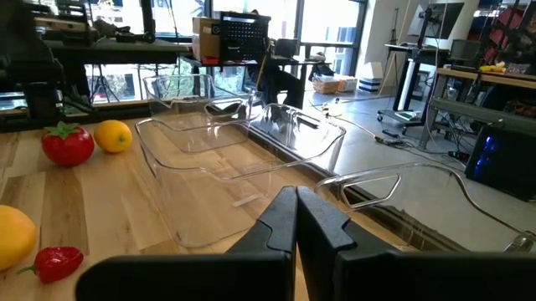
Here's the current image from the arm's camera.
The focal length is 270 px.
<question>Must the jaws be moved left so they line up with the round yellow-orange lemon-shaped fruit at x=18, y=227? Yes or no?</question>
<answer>Yes</answer>
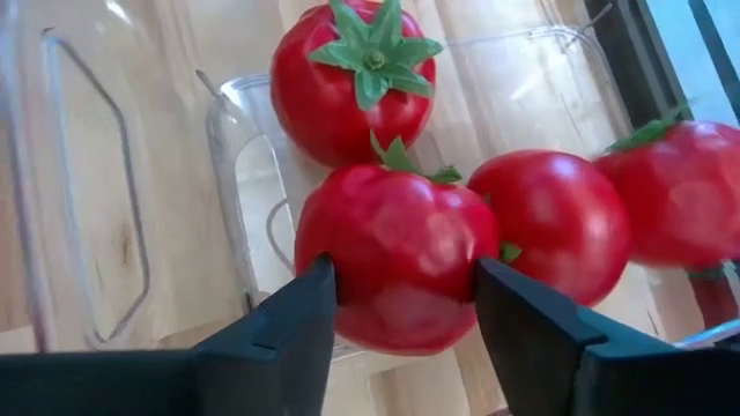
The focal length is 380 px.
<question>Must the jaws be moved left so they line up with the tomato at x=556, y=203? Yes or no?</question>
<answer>No</answer>
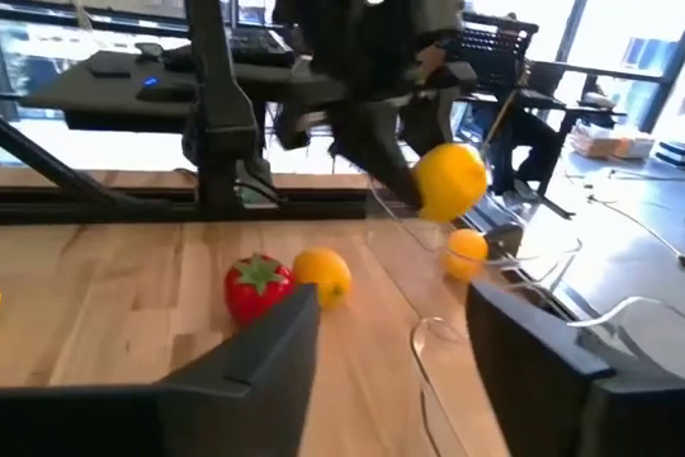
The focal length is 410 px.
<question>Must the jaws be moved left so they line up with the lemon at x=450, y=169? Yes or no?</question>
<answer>No</answer>
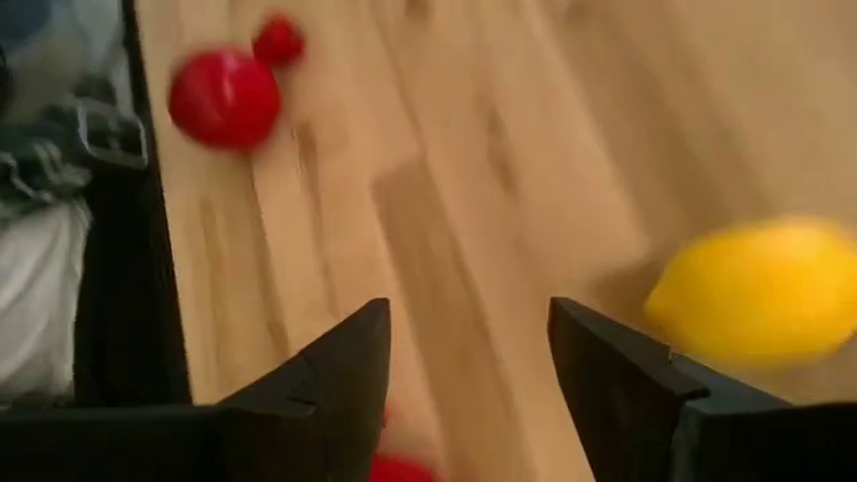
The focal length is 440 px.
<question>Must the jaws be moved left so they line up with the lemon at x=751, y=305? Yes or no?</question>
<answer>No</answer>
